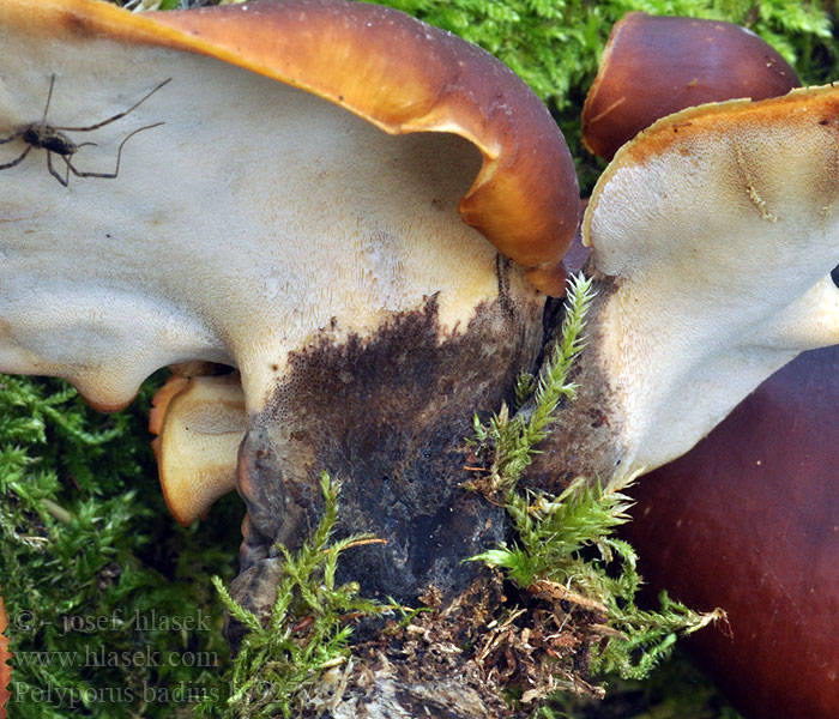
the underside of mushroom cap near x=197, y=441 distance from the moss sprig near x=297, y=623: 3.7 cm
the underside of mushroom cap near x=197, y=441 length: 2.0 cm
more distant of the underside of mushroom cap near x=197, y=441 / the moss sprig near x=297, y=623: the underside of mushroom cap
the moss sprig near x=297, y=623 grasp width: 1.7 cm
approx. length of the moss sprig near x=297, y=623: 2.7 cm
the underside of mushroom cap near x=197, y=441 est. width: 1.2 cm
